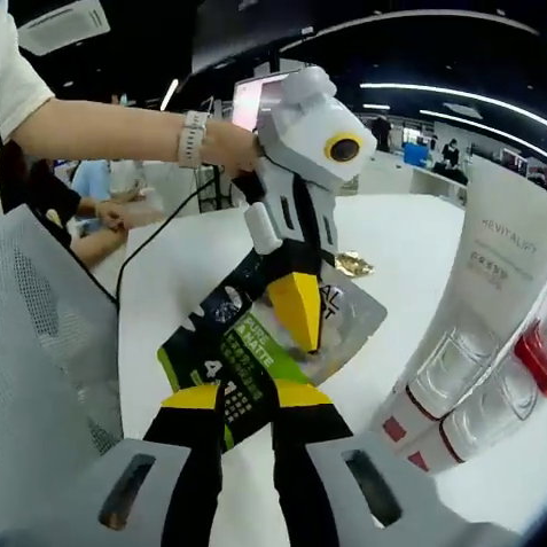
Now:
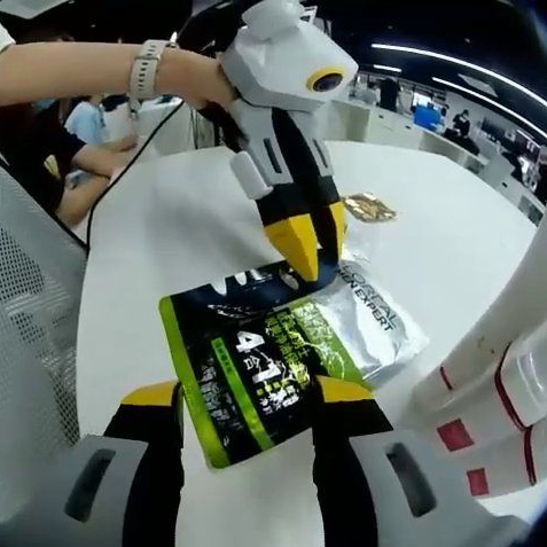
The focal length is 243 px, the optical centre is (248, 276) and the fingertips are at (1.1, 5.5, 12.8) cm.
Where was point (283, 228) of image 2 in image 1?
[286, 284]
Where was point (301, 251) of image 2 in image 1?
[301, 309]
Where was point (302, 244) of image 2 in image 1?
[303, 302]
